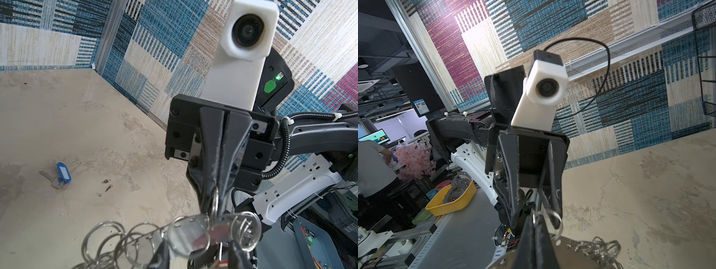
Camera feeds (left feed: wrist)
Can you see if the blue-tagged key @ [61, 174] is left of the fingertips? Yes
Distance of the blue-tagged key @ [61, 174] from the lens? 387 millimeters
